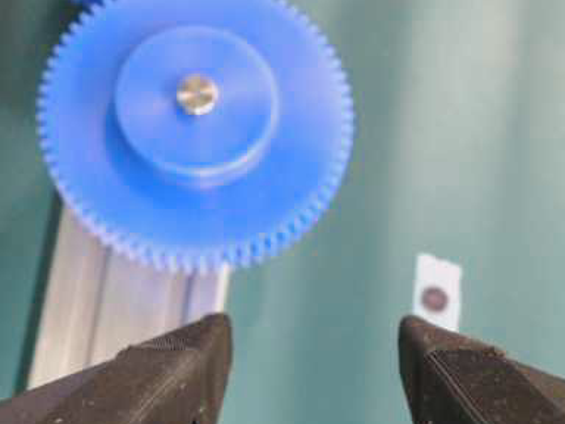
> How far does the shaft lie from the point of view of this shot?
273 millimeters
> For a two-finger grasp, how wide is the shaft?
12 millimeters
